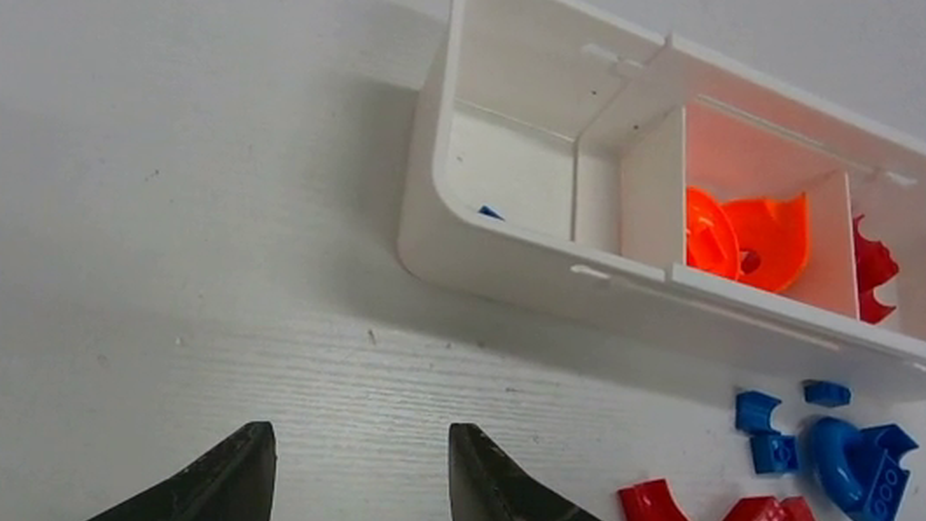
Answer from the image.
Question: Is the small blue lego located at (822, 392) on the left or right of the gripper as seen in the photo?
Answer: Right

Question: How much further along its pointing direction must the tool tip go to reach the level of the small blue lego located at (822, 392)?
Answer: About 0.098 m

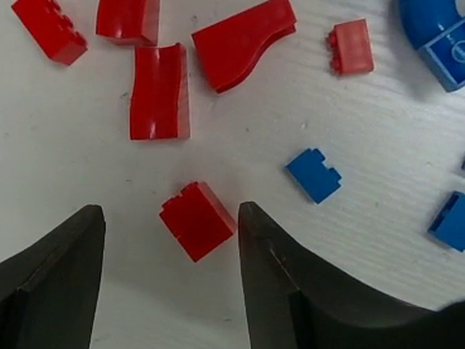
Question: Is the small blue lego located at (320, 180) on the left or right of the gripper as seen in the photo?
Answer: Right

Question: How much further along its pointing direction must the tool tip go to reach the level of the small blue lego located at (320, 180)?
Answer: About 0.013 m

